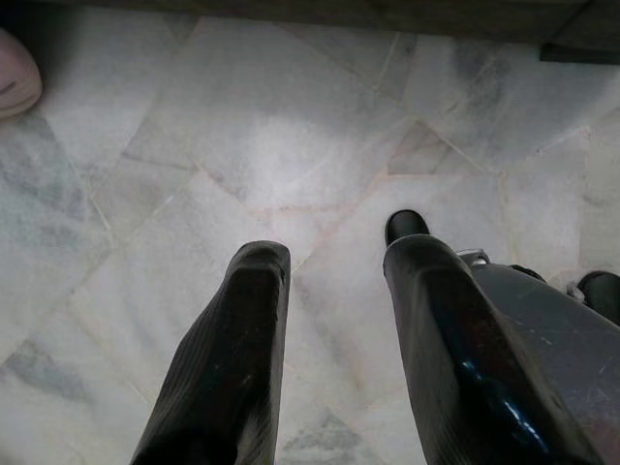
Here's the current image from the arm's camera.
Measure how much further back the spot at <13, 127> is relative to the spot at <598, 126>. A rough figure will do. 5 in
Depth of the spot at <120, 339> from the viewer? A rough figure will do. 28 in
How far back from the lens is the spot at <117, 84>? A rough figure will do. 27 in
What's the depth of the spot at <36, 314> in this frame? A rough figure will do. 28 in
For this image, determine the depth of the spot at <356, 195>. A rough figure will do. 25 in
